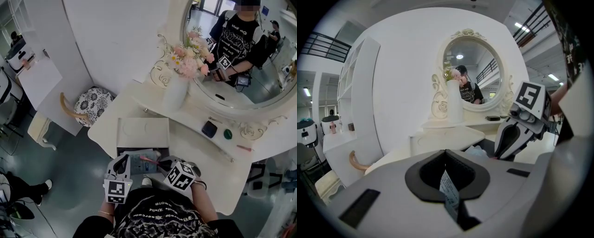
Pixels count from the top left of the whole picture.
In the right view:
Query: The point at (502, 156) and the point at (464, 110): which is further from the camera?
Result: the point at (464, 110)
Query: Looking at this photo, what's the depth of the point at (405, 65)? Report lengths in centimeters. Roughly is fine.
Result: 47 cm
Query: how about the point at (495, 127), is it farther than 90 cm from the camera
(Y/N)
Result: N
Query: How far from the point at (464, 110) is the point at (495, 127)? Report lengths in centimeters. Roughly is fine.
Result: 26 cm
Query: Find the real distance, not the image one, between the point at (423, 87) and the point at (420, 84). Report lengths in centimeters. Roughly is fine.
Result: 3 cm
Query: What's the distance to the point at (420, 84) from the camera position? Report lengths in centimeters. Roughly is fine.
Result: 47 cm
